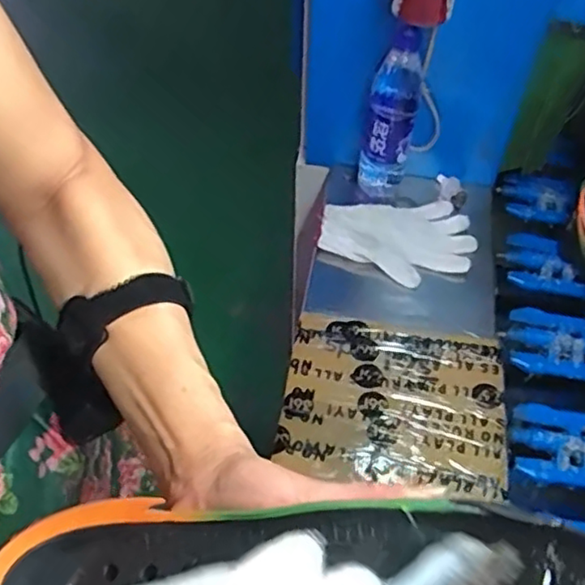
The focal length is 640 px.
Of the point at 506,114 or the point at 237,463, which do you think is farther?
the point at 506,114

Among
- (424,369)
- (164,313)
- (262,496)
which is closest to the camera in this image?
(262,496)

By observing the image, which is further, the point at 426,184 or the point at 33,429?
the point at 426,184

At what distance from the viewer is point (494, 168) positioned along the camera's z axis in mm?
922

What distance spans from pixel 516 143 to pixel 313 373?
45.8 cm

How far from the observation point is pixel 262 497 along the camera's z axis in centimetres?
28.7

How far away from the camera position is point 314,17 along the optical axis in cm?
83.3

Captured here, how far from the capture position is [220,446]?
316 mm

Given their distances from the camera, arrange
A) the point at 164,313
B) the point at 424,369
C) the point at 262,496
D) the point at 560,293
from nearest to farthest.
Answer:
the point at 262,496 → the point at 164,313 → the point at 424,369 → the point at 560,293

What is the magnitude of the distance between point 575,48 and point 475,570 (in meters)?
0.720

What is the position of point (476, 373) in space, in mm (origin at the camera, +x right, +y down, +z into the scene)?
(211, 94, 716)

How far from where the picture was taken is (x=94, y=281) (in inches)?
14.74

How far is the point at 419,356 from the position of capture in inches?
28.71

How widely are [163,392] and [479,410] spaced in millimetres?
452

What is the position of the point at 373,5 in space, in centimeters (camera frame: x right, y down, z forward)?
(9.4, -32.4, 75.3)

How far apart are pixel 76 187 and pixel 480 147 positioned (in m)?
0.686

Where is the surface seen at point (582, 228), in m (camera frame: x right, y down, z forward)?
(0.377, -0.081, 0.818)

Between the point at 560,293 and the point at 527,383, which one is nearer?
the point at 527,383

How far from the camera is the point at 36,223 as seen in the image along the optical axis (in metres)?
0.394

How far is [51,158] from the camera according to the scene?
0.375m

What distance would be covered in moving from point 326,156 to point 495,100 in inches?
9.62

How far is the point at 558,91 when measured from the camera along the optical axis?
81.6cm

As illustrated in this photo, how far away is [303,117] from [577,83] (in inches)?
14.52
